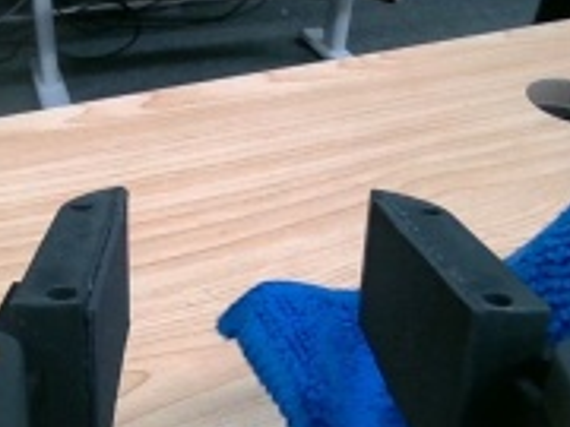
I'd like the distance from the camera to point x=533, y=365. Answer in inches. 3.1
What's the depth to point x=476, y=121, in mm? 366
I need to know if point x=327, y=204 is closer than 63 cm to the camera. Yep
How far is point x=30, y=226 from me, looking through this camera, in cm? 26.7
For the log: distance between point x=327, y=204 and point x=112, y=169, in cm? 9.6
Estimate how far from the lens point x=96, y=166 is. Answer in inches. 11.9
